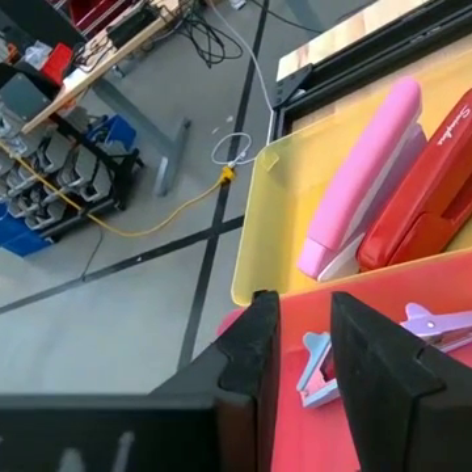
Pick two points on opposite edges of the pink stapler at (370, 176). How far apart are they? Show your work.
Actual size ≈ 17.0 cm
Opposite edges: (316, 278), (419, 86)
Apparent size = √((419 - 316)² + (278 - 86)²) = 218 px
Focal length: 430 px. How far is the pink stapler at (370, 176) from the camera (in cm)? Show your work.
Depth = focal length · actual size / apparent size = 430 · 17.0 / 218 = 33.5 cm
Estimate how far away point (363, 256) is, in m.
0.316
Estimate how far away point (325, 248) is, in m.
0.337
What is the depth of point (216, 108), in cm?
291.1
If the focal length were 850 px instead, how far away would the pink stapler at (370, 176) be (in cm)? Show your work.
Depth = focal length · actual size / apparent size = 850 · 17.0 / 218 = 66.3 cm
